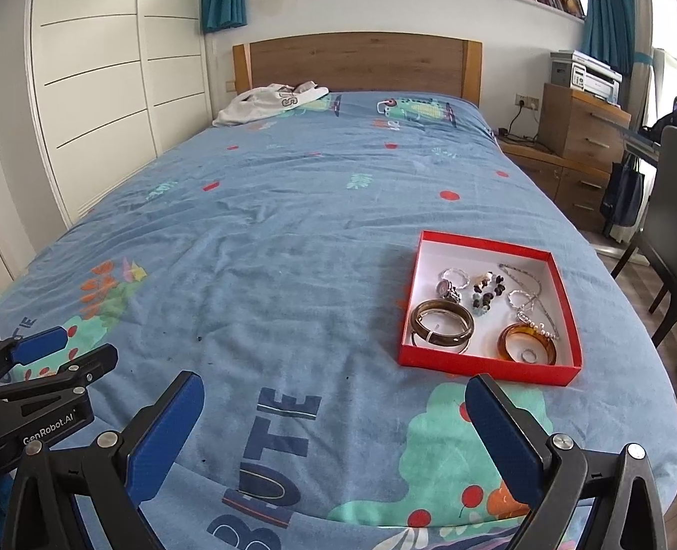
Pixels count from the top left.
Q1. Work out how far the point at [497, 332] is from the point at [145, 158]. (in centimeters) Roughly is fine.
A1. 175

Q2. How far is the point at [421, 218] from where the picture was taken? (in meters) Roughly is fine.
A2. 0.52

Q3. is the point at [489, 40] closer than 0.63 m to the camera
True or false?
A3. False

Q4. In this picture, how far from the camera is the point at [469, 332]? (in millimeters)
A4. 310

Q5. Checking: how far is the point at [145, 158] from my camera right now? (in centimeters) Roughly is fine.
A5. 135

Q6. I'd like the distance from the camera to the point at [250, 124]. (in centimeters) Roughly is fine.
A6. 130

